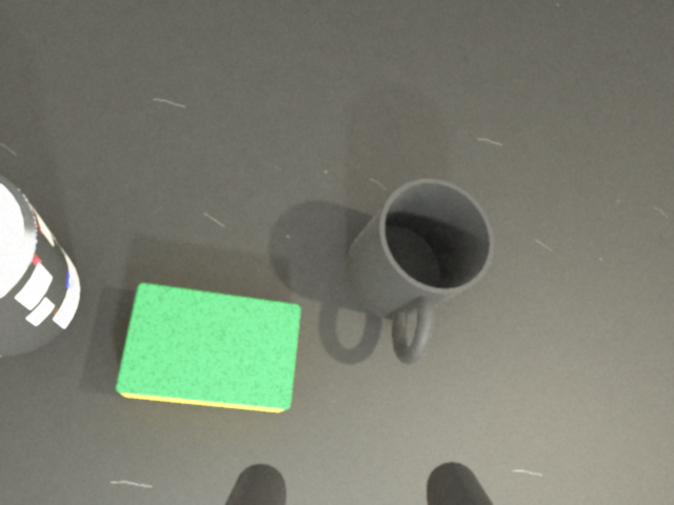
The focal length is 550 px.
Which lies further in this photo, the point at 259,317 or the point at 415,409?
the point at 415,409

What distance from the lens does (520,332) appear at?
41.2 cm

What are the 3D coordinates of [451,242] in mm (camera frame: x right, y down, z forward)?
(80, -7, 385)

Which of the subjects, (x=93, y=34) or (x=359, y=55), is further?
(x=359, y=55)

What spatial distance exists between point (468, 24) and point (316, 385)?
347 mm

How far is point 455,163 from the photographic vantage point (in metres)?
0.45

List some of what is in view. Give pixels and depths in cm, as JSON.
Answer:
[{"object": "mug", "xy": [427, 250], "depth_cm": 41.0}, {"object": "sponge", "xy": [210, 348], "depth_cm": 32.2}]

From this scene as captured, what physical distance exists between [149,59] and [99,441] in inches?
10.56

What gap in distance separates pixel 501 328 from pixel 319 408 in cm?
14.9

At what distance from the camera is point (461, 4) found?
0.50 m

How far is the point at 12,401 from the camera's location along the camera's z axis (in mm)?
320

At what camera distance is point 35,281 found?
25.9 cm

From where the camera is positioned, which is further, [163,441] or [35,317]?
[163,441]

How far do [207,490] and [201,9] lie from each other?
0.35 m

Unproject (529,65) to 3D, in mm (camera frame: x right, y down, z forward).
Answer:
(173, -169, 498)

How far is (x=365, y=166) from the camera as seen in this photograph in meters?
0.42

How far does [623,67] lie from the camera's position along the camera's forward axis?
1.727 ft

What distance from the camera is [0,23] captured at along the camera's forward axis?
15.36 inches
